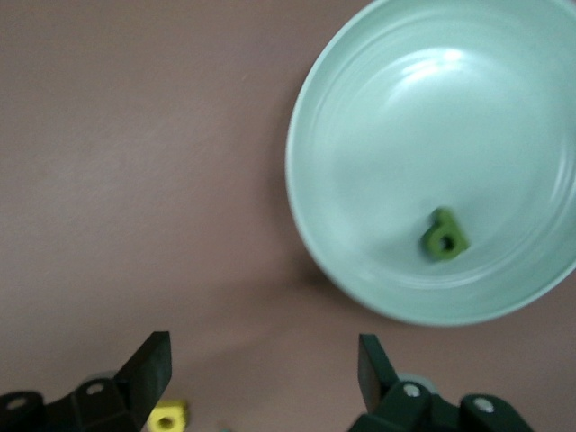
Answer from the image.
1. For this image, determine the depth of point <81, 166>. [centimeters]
That's 22.2 centimeters.
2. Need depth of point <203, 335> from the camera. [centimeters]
Close to 24.1 centimeters.
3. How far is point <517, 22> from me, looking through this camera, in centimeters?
About 20.0 centimeters.
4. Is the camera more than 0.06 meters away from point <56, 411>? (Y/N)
Y
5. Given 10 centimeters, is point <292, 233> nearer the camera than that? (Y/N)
N
